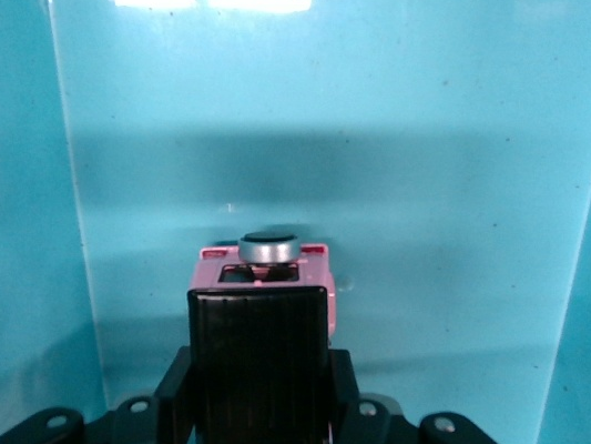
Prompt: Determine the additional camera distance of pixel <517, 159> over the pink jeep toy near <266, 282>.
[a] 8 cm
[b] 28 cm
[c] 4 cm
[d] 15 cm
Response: [c] 4 cm

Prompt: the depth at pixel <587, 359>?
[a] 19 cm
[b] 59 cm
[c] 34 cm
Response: [a] 19 cm

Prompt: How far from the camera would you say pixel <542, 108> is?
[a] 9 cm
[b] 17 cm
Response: [b] 17 cm

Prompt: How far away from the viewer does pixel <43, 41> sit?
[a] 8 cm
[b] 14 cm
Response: [b] 14 cm

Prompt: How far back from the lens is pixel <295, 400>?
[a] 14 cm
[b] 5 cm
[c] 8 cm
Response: [a] 14 cm

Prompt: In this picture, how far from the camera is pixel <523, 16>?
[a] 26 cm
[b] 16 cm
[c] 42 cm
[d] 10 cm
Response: [b] 16 cm

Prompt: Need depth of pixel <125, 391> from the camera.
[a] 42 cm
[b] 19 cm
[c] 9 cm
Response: [b] 19 cm

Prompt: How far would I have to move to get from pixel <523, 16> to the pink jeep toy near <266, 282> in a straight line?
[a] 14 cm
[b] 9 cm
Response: [a] 14 cm

